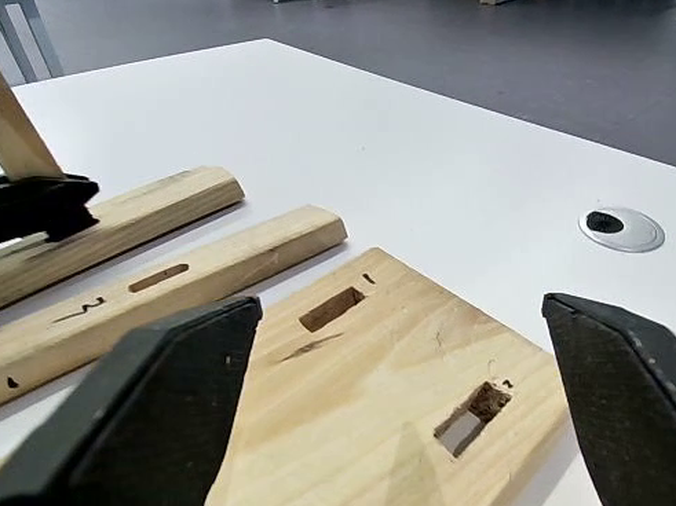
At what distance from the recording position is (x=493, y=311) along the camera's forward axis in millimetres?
226

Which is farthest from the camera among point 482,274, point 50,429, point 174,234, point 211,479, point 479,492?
point 174,234

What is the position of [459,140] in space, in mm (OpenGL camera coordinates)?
(119, 109, -406)

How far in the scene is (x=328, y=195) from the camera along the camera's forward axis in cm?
34.5

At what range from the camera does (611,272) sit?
23.8 cm

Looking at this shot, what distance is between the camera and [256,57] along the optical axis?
27.24 inches

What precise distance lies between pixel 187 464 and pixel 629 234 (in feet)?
0.98

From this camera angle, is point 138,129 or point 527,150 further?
point 138,129

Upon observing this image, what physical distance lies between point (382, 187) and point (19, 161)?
230mm

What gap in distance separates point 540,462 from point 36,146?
307 mm

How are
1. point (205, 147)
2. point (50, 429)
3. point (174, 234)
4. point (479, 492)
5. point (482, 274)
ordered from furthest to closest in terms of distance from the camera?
point (205, 147)
point (174, 234)
point (482, 274)
point (479, 492)
point (50, 429)

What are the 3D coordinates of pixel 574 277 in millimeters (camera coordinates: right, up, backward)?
(144, -14, -239)

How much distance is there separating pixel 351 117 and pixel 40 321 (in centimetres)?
34.5

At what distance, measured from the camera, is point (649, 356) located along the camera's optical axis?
58mm

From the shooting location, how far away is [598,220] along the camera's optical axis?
0.28m

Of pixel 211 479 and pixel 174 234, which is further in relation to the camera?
pixel 174 234

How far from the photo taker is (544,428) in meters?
0.14

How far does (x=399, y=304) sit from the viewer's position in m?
0.20

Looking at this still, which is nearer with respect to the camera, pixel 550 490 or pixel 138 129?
pixel 550 490

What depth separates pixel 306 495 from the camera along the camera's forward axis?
0.445 ft

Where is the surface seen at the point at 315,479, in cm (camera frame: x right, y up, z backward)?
(-0.8, -7.7, -14.0)

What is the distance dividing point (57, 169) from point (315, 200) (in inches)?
6.44

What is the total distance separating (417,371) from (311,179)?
0.780 feet
